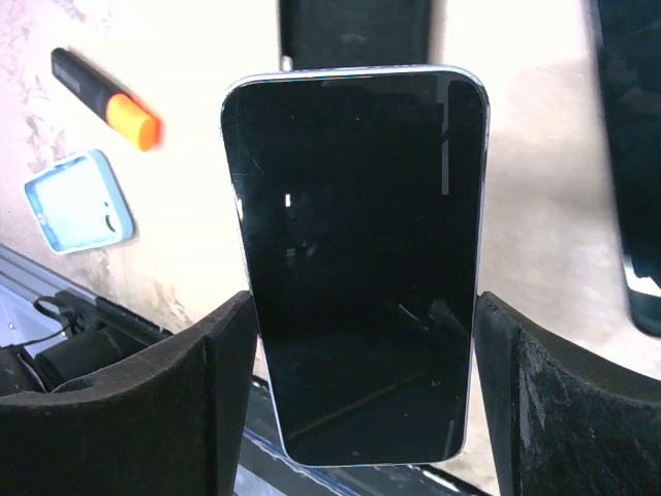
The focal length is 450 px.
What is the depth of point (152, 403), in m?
0.07
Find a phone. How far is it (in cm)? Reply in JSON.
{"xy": [355, 142], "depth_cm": 11.7}
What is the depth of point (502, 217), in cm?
20.1
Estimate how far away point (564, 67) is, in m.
0.17
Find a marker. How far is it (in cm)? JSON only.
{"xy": [97, 92], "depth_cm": 29.9}
